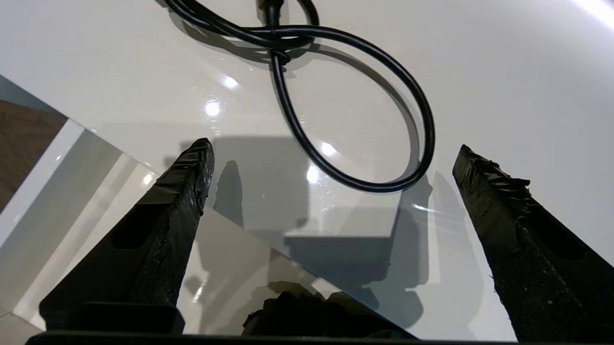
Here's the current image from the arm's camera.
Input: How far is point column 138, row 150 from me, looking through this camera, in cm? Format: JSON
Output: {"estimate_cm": 13.8}
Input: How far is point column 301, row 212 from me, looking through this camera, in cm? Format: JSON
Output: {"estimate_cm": 14.4}
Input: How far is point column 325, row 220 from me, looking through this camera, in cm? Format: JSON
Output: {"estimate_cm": 14.5}
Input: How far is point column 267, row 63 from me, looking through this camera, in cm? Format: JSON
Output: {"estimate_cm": 14.5}
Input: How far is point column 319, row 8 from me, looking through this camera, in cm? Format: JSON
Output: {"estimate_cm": 14.8}
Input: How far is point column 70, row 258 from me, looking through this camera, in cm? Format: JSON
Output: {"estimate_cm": 26.4}
